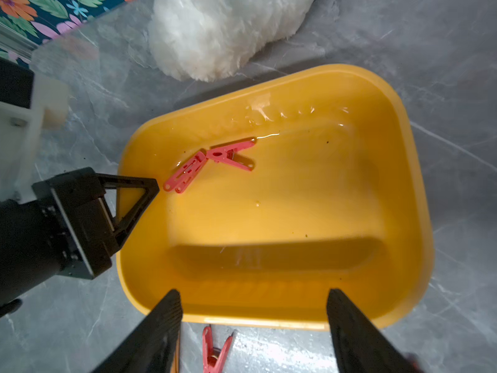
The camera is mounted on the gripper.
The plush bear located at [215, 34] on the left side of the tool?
Yep.
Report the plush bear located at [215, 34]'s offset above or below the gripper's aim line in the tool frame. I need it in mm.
Up 111 mm.
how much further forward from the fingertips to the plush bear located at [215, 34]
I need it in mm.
Approx. 132 mm.
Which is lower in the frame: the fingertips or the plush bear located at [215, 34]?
The fingertips.
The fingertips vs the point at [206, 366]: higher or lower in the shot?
Higher.
